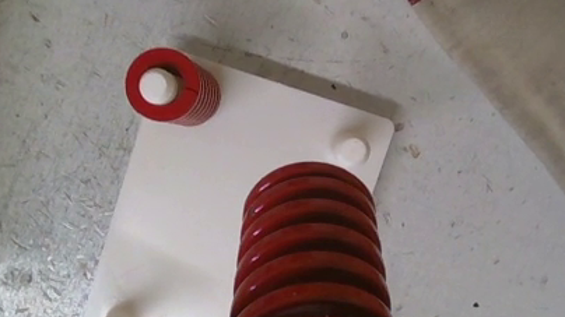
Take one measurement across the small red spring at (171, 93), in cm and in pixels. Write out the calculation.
Real span ≈ 2.8 cm
Endpoints: (167, 120), (178, 51)
Span in the image = √((178 - 167)² + (120 - 51)²) = 70 px
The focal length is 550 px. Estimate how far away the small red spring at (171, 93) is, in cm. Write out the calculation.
Distance from the camera = focal length · real span / span in the image = 550 · 2.8 / 70 = 22.0 cm
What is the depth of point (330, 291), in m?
0.088
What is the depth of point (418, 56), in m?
0.276
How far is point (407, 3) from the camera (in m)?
0.274
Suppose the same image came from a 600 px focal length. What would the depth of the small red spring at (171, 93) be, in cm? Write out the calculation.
Distance from the camera = focal length · real span / span in the image = 600 · 2.8 / 70 = 24.0 cm
